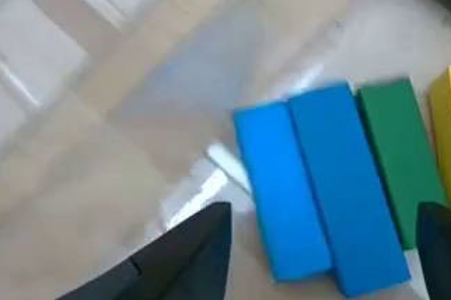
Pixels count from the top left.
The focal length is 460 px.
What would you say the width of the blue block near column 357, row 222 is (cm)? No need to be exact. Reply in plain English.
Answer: From the image, the width of the blue block near column 357, row 222 is estimated at 3 centimeters.
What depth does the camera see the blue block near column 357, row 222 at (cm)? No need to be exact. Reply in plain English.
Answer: Measured from the camera, the blue block near column 357, row 222 is 19 centimeters away.
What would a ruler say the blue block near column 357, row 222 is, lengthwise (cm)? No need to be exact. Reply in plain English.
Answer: Measured end to end, the blue block near column 357, row 222 is approximately 9 centimeters.
